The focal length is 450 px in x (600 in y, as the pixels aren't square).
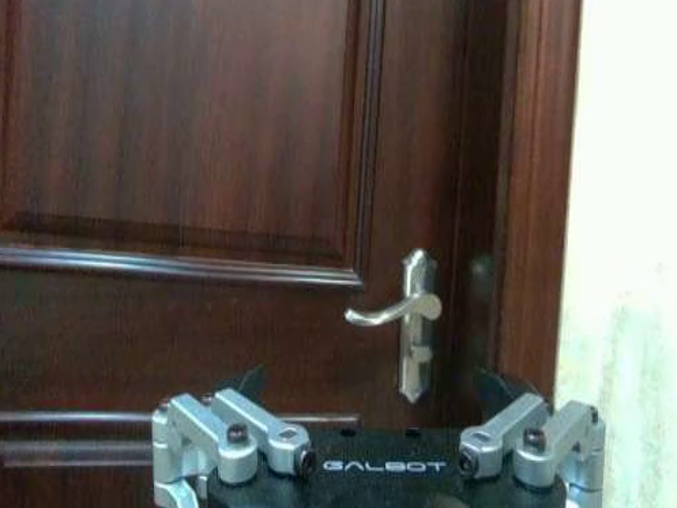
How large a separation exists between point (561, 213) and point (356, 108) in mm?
254

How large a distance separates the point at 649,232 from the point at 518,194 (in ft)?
0.604

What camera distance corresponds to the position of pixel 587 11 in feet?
1.605

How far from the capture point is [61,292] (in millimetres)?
499

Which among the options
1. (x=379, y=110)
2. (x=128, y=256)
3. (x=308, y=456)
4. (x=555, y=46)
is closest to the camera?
(x=308, y=456)

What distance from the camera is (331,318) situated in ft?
1.815

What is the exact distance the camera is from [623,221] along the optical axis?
0.509 metres

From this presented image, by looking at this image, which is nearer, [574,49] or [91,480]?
[574,49]

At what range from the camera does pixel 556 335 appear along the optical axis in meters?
0.473

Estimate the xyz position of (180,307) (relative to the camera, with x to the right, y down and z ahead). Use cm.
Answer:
(-18.4, 4.6, 52.2)

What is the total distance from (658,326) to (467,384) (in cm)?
23.7

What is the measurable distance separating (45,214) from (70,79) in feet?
0.378

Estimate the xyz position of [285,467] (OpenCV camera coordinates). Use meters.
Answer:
(-0.015, 0.047, 0.132)

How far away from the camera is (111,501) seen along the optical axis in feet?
1.716

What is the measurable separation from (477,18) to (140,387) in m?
0.525

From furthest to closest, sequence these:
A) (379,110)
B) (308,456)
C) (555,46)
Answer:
(379,110), (555,46), (308,456)

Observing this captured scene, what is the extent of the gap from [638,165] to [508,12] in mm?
207

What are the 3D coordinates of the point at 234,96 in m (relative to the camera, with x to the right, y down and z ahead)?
(-0.122, -0.141, 0.520)

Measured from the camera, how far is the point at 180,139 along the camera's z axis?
1.681 ft

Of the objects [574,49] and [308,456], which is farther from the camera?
[574,49]

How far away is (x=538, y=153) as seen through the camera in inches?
18.36

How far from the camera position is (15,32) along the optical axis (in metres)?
0.475

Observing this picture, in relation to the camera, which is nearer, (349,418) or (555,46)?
(555,46)
